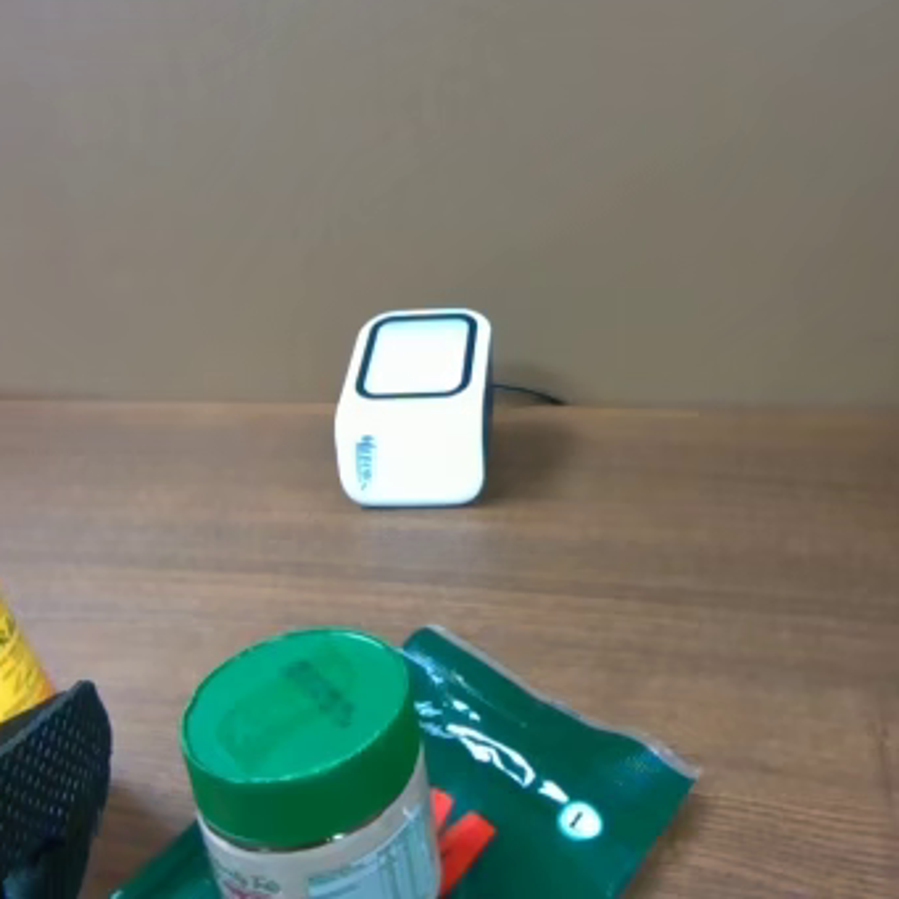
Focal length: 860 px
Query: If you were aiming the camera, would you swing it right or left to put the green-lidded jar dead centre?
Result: left
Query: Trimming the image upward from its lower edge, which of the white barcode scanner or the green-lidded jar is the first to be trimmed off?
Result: the green-lidded jar
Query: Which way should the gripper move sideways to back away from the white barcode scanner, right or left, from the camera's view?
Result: right
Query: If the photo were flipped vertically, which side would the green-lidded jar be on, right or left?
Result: left
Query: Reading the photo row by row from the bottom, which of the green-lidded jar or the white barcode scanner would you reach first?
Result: the green-lidded jar
